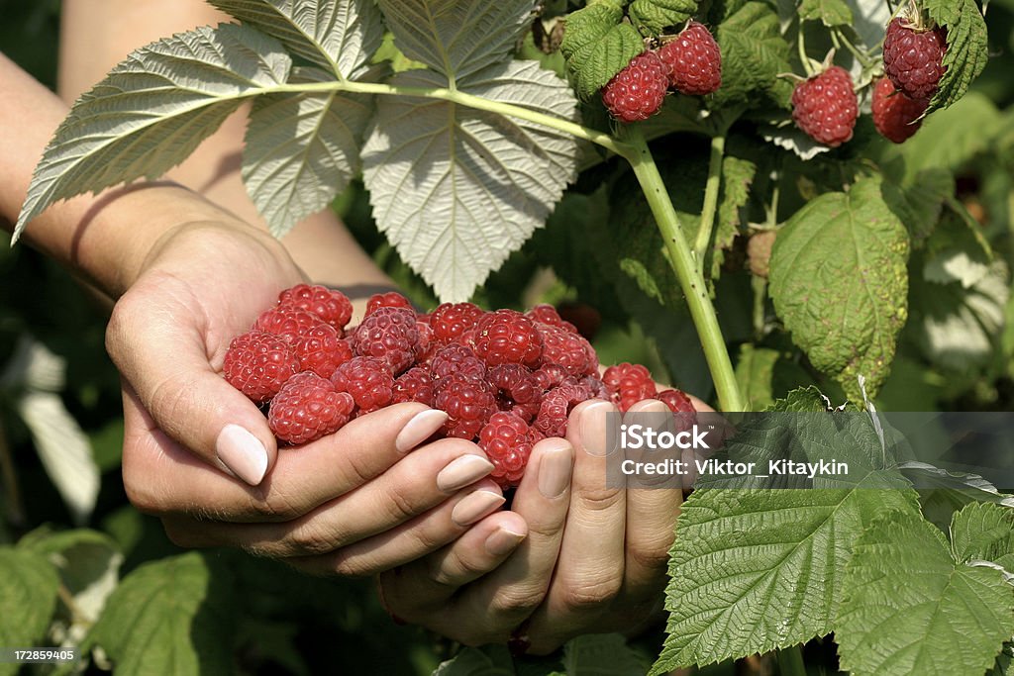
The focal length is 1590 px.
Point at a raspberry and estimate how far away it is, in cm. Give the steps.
Pixel: (308, 409)
Edge pixels: (267, 421), (351, 396)
Apparent span = sqrt((351 - 267)^2 + (421 - 396)^2) = 88 px
Physical span ≈ 2.1 cm
Distance = focal length * physical span / apparent span = 1590 * 2.1 / 88 = 37.9 cm
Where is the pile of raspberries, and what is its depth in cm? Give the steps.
Pixel: (430, 369)
Edge pixels: (227, 352), (689, 402)
Apparent span = sqrt((689 - 227)^2 + (402 - 352)^2) = 465 px
Physical span ≈ 11.6 cm
Distance = focal length * physical span / apparent span = 1590 * 11.6 / 465 = 39.7 cm
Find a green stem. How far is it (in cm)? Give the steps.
Pixel: (684, 270)
Edge pixels: (630, 125), (737, 409)
Apparent span = sqrt((737 - 630)^2 + (409 - 125)^2) = 303 px
Physical span ≈ 7.4 cm
Distance = focal length * physical span / apparent span = 1590 * 7.4 / 303 = 38.8 cm
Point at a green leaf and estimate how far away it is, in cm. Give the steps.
Pixel: (153, 111)
Edge pixels: (15, 228), (270, 38)
Apparent span = sqrt((270 - 15)^2 + (228 - 38)^2) = 318 px
Physical span ≈ 8.1 cm
Distance = focal length * physical span / apparent span = 1590 * 8.1 / 318 = 40.5 cm
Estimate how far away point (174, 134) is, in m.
0.417
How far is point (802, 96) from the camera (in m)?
0.395
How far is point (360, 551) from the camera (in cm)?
39.5
